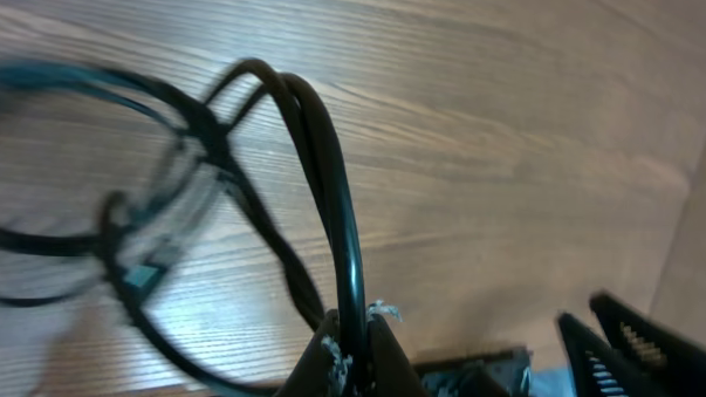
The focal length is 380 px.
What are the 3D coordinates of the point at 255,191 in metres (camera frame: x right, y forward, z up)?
(-0.102, 0.403, 0.008)

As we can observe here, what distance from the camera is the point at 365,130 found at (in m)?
0.439

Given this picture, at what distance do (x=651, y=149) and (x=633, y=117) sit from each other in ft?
0.316

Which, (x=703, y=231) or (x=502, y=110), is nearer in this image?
(x=502, y=110)

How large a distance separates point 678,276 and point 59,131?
1.094 meters

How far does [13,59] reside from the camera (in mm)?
299

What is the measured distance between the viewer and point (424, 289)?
537 mm

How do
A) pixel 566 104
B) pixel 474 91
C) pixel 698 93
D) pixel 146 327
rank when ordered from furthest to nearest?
pixel 698 93, pixel 566 104, pixel 474 91, pixel 146 327

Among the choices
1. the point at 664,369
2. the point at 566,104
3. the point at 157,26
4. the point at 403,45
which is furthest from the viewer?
the point at 566,104

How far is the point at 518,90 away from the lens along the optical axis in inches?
20.58

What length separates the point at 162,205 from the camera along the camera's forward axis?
369mm

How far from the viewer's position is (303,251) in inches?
17.46

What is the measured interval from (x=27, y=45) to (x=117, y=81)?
6.2 cm

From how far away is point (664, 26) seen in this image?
627mm

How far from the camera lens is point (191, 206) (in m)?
0.379

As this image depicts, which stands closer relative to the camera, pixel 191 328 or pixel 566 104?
pixel 191 328

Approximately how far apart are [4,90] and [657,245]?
1060mm

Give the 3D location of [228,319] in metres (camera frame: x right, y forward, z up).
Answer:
(-0.137, 0.425, -0.134)

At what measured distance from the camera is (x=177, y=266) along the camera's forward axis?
15.28 inches

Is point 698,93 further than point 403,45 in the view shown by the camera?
Yes

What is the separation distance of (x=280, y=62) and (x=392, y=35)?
134 millimetres

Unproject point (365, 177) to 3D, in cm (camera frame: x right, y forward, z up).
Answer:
(1.6, 45.4, 2.5)

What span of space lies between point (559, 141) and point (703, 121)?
1.429 ft
